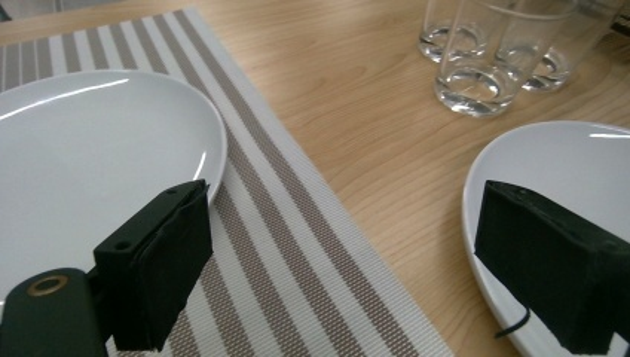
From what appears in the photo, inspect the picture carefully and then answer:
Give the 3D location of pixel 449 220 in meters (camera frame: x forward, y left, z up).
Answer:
(0.201, -0.084, -0.027)

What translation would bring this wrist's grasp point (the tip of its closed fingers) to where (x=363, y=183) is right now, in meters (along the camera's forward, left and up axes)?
(0.104, -0.023, 0.004)

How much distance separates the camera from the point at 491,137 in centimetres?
24.8

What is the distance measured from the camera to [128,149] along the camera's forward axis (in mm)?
231

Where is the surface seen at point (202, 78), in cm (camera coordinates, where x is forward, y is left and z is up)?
(28.6, 9.9, 8.9)

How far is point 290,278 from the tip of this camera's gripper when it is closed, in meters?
0.08

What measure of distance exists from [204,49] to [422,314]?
0.971ft

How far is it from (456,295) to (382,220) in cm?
5.7

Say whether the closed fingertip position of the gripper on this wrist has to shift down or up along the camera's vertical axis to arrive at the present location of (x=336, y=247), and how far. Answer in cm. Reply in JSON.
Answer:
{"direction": "down", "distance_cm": 3.3}

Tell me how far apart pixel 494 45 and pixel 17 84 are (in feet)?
1.25

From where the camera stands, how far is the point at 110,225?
192mm

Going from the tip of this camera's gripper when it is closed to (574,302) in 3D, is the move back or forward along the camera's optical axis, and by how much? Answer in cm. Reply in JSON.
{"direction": "back", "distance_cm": 5.5}

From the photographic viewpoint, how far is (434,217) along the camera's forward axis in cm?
20.2

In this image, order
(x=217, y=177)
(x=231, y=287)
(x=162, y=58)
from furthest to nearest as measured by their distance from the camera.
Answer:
(x=162, y=58)
(x=217, y=177)
(x=231, y=287)

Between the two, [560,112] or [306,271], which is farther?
[560,112]

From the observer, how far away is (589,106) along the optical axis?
0.27 meters

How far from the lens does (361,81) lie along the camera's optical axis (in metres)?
0.29

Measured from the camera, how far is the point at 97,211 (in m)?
0.20

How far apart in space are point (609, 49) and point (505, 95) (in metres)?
0.19

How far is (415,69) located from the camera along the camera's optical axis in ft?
0.99

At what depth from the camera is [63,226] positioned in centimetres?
19.0

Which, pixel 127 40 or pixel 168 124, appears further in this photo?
pixel 127 40

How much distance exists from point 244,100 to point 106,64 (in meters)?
0.14

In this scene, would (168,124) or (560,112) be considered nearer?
(168,124)

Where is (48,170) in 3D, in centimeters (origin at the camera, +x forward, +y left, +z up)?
(21.5, 17.9, 0.5)

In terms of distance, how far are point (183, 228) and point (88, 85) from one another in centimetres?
25.0

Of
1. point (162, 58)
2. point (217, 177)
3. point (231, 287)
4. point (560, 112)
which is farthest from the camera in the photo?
point (162, 58)
